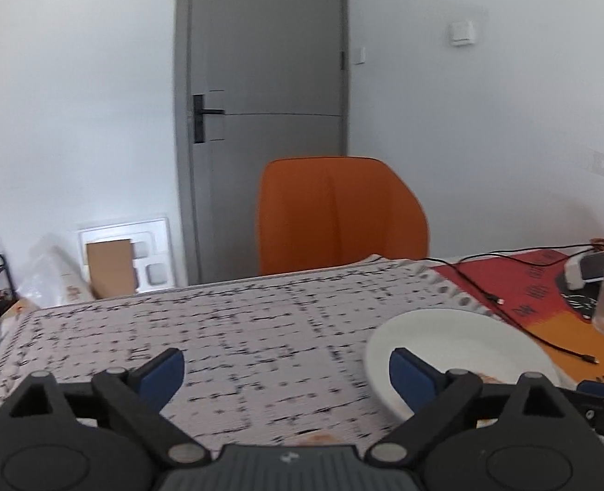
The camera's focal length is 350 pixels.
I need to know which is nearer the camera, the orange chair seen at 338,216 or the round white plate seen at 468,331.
the round white plate

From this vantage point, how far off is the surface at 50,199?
about 1.350 m

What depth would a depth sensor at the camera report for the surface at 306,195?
about 0.799 m

